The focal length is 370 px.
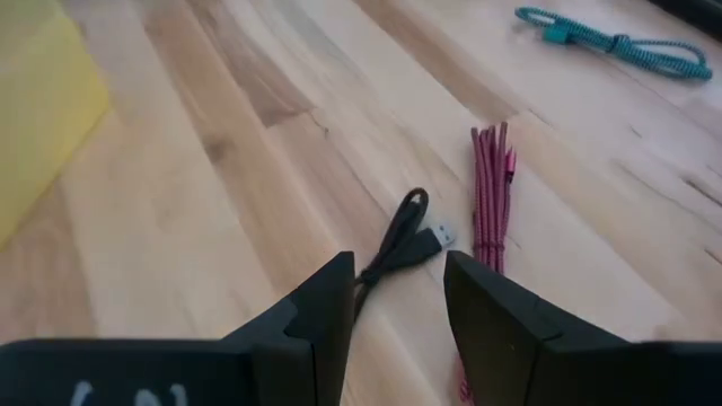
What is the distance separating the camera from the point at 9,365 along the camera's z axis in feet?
0.107

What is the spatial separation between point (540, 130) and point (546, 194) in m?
0.053

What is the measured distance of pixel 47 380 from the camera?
33 mm

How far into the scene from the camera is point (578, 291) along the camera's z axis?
190mm

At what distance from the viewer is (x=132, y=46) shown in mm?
313

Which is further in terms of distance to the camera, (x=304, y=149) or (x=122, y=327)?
(x=304, y=149)

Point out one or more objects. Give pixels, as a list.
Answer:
- teal cable (609, 42)
- black cable (397, 245)
- dark red cable (489, 185)

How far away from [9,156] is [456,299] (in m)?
0.266

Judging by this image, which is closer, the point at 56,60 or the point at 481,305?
the point at 481,305

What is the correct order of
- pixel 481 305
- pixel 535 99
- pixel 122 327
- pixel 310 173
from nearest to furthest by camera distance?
pixel 481 305
pixel 122 327
pixel 310 173
pixel 535 99

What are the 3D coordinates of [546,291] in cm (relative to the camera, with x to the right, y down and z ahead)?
(9.6, 4.6, 19.1)

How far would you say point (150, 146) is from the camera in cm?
25.2

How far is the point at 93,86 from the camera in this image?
0.263 m

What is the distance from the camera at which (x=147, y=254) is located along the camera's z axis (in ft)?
0.683

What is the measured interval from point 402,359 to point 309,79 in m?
0.212

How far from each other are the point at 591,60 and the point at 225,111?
11.29 inches

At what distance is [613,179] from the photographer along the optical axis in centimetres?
22.6

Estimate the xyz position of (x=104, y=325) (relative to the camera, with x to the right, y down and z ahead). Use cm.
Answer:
(-13.6, 6.3, 18.7)
